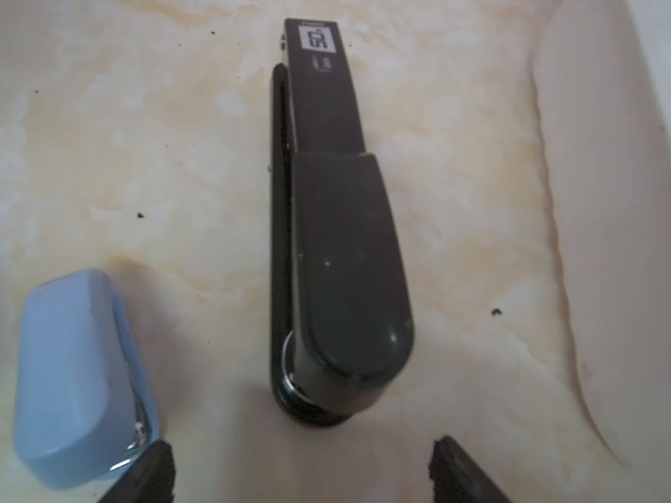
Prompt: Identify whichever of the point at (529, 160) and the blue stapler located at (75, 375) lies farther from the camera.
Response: The point at (529, 160).

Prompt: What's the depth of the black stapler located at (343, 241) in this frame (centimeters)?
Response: 9.7 cm.

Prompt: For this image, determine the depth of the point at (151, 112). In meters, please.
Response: 0.164 m.

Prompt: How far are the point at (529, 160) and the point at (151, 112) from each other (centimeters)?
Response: 18.5 cm.

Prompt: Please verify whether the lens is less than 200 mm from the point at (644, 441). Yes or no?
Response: Yes.

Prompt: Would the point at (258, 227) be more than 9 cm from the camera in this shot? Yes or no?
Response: Yes.

